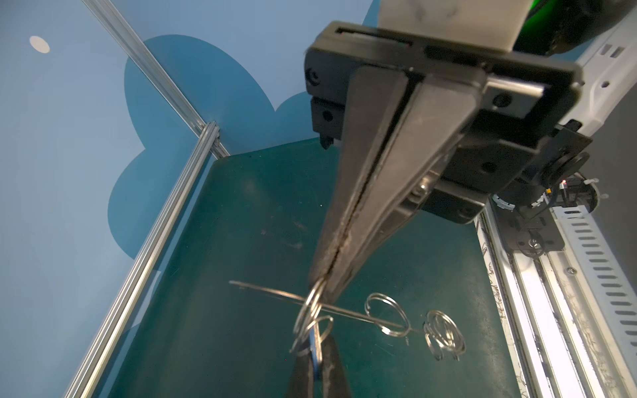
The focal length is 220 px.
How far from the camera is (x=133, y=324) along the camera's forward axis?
495mm

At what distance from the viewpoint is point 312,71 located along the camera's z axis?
10.4 centimetres

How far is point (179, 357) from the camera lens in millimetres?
442

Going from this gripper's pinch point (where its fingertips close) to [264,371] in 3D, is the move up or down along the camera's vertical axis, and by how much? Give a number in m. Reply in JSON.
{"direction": "down", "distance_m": 0.192}

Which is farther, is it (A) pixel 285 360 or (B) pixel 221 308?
(B) pixel 221 308

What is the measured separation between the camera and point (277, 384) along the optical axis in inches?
14.33

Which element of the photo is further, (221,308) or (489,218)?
(221,308)

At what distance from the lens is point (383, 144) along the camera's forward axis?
3.25 inches

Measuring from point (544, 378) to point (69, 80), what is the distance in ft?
2.96

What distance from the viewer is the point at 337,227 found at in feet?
0.26

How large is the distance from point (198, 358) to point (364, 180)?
500 mm

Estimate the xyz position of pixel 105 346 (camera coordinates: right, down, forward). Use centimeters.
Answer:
(-39.9, 22.5, 42.2)

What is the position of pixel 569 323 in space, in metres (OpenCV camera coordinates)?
(0.341, 0.129, 0.296)

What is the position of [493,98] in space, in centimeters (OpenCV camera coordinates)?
(6.9, -4.3, 8.6)

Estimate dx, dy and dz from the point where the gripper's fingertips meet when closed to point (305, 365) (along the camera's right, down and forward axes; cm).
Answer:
(-0.2, -0.5, -1.9)

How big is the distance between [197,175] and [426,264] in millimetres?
629

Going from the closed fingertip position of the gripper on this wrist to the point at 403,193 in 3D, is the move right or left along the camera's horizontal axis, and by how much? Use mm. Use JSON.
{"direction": "right", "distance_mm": 32}

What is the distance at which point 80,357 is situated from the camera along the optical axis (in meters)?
0.43

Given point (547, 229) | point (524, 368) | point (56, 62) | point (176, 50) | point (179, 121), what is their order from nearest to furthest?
point (524, 368), point (547, 229), point (56, 62), point (176, 50), point (179, 121)

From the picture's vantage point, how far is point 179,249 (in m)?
0.60

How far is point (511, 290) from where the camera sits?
0.33m

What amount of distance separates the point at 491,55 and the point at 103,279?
665 millimetres

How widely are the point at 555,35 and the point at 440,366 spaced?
34.8 cm

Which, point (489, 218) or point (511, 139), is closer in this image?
point (511, 139)

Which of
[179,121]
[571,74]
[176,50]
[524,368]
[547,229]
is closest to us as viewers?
[571,74]

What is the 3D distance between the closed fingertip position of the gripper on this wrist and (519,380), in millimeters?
355

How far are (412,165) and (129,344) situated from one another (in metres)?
0.66
